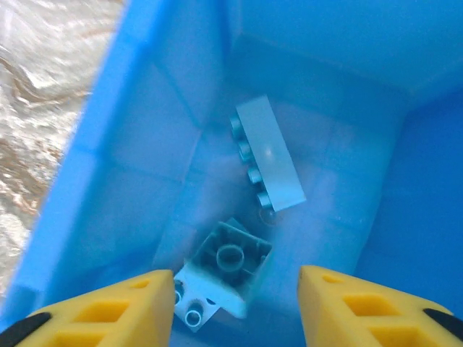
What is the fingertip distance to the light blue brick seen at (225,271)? Roughly 0.062 meters
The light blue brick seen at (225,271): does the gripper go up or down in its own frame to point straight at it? Down
